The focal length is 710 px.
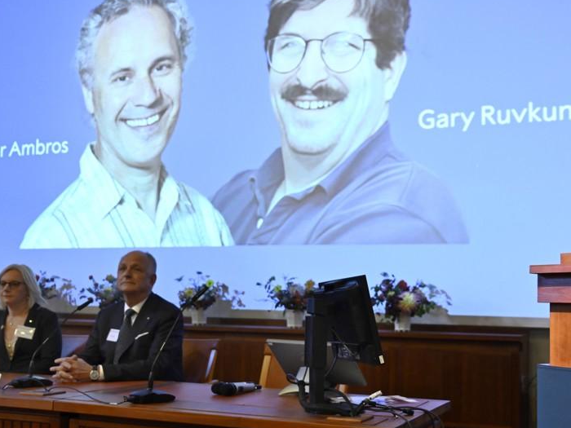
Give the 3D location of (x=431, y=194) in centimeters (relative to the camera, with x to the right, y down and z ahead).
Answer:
(93, -13, 442)

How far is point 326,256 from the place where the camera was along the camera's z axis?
4.76 meters

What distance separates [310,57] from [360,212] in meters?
1.14

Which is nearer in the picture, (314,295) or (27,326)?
(314,295)

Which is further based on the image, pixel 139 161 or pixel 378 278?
pixel 139 161

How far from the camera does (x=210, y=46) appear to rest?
209 inches

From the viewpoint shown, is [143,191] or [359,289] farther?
[143,191]

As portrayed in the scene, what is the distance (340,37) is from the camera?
4794mm

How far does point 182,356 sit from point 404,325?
1463mm

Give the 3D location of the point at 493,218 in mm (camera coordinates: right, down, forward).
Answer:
(1279, 23, 4218)

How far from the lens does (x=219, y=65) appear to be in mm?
5252

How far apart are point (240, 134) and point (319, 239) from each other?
98 centimetres

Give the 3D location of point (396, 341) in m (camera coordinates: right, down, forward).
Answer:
(0.67, 0.77, 4.20)

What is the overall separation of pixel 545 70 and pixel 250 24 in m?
2.13

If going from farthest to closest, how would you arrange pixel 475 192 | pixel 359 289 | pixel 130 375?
pixel 475 192
pixel 130 375
pixel 359 289

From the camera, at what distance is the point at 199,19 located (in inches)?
212

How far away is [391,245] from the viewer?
453cm

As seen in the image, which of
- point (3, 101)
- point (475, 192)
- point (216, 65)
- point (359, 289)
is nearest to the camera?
point (359, 289)

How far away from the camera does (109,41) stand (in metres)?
5.72

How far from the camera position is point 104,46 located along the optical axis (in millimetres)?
5749

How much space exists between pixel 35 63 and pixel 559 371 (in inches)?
216

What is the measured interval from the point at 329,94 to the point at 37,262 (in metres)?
2.76

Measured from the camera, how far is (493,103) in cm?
429
